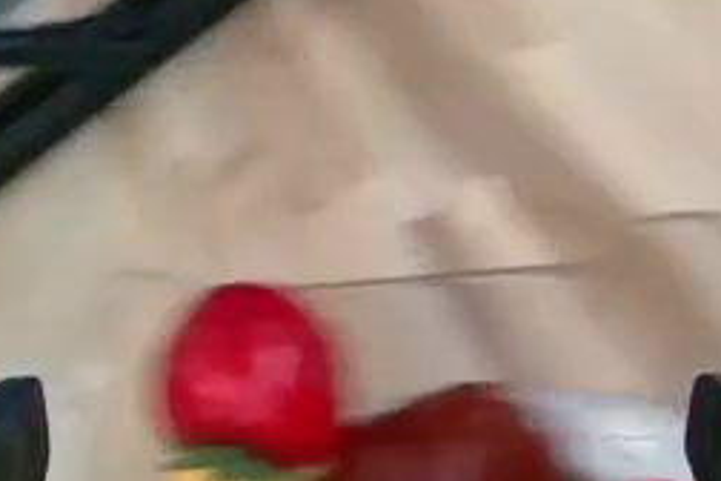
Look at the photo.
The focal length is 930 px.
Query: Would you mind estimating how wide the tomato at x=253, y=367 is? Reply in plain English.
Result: Approximately 2.2 inches.
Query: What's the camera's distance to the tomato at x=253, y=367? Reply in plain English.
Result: I'd estimate 11.8 inches.
